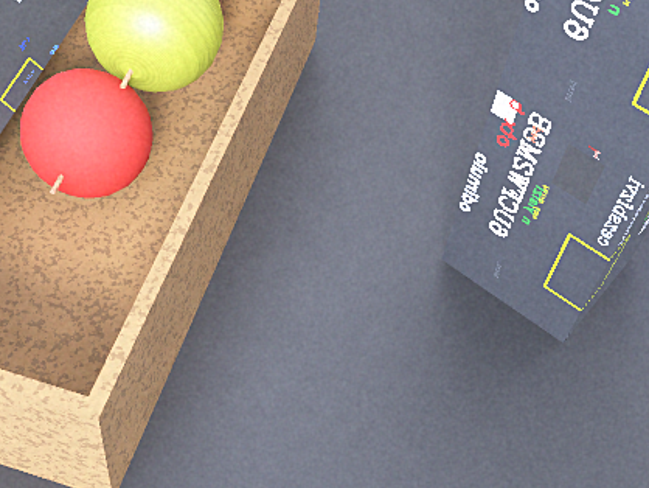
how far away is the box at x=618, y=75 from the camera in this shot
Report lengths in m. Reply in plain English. The box at x=618, y=75 is at a depth of 0.368 m.
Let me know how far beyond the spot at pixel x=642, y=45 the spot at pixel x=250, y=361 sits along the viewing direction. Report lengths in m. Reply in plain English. The spot at pixel x=250, y=361 sits deeper in the scene than the spot at pixel x=642, y=45, by 0.108 m.
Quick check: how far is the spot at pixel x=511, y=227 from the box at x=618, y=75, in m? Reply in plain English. The box at x=618, y=75 lies at a distance from the spot at pixel x=511, y=227 of about 0.107 m.
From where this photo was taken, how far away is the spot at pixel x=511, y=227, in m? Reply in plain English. The z-distance from the camera to the spot at pixel x=511, y=227 is 0.458 m.
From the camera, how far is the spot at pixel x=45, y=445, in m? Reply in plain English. Measured from the camera, the spot at pixel x=45, y=445 is 0.390 m away.
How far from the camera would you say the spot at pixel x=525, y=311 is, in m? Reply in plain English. The spot at pixel x=525, y=311 is at a depth of 0.488 m.
